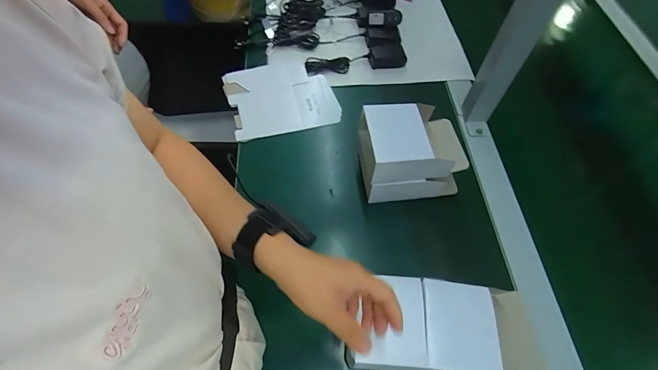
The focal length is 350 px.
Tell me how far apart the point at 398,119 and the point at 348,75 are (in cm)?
23.9

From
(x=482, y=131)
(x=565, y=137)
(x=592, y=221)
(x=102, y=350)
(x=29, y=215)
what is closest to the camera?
(x=29, y=215)

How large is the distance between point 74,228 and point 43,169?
30 millimetres

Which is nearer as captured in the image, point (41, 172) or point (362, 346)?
point (41, 172)

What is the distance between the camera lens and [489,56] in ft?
2.030

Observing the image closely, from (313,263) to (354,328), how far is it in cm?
6.6

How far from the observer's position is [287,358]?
55.2 centimetres

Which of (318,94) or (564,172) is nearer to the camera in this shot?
(318,94)

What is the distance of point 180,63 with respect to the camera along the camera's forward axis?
0.935m

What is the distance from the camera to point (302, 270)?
30.9cm

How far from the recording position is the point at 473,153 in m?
0.622

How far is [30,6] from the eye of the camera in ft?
0.585

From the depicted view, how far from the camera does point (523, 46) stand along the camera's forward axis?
551 mm

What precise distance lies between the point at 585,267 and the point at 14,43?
1121 millimetres

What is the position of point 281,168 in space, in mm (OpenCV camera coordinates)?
(-91, -31, 663)

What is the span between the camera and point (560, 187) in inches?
32.47

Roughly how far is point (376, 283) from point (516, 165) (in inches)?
26.43

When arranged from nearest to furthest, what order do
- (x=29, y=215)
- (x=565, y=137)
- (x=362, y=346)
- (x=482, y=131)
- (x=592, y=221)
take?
(x=29, y=215) < (x=362, y=346) < (x=482, y=131) < (x=565, y=137) < (x=592, y=221)

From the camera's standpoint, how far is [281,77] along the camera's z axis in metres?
0.667

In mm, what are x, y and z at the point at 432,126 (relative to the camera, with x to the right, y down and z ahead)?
(166, -94, 556)

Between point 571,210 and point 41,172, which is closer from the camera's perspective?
point 41,172

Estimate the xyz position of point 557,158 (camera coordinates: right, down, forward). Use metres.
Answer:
(0.521, -0.061, 0.789)

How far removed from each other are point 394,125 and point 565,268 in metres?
0.744
